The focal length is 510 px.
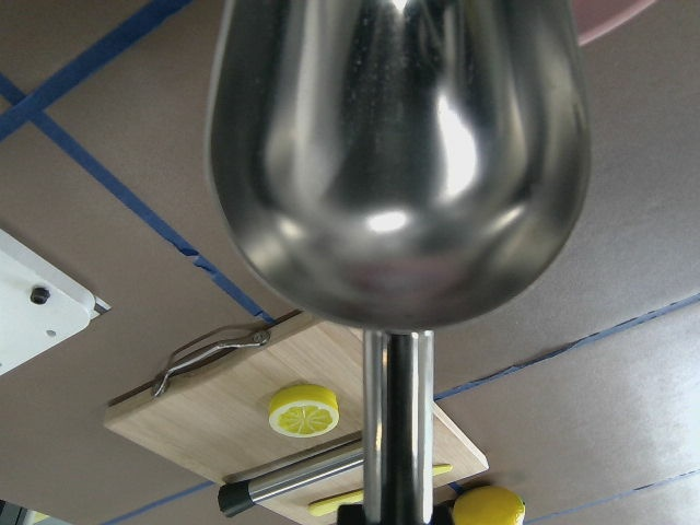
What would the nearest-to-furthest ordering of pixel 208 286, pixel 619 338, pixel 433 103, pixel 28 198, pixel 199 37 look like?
1. pixel 433 103
2. pixel 199 37
3. pixel 28 198
4. pixel 208 286
5. pixel 619 338

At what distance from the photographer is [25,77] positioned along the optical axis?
25.2 cm

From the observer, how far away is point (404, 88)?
9.9 cm

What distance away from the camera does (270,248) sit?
0.114 metres

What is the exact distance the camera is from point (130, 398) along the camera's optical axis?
17.20 inches

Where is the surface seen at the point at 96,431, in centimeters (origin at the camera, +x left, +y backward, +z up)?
(23.8, -47.2, -16.0)

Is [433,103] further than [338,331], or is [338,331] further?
[338,331]

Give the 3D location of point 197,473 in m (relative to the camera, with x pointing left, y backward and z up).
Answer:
(0.155, -0.508, -0.213)

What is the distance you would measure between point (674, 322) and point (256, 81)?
1.514 ft

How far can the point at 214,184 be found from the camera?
0.122m

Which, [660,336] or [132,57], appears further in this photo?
[660,336]

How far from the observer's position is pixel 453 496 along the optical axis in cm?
64.8

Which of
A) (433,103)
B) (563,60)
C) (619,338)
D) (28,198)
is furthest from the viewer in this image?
(619,338)

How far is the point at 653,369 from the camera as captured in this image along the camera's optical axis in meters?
0.492

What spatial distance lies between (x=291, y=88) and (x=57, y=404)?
1.451ft

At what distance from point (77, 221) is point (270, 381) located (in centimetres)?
19.1

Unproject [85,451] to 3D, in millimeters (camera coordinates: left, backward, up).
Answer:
(259, -492, -186)

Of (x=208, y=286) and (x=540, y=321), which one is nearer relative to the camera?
(x=208, y=286)

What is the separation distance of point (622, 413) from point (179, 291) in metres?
0.479

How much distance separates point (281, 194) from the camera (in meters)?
0.108

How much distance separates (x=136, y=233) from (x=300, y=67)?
0.842ft

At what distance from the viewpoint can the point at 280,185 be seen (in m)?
0.107

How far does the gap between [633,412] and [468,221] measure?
1.813 feet
